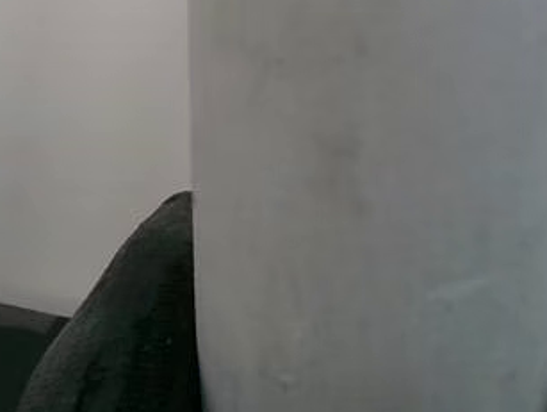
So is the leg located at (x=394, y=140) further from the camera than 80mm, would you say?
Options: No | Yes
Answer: No
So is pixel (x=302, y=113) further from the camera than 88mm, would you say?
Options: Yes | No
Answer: No
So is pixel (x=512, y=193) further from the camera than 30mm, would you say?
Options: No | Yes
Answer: Yes
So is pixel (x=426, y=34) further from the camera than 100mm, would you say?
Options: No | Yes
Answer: No
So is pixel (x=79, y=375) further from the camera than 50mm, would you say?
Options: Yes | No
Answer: Yes
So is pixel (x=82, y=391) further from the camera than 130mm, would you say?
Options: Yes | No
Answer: No
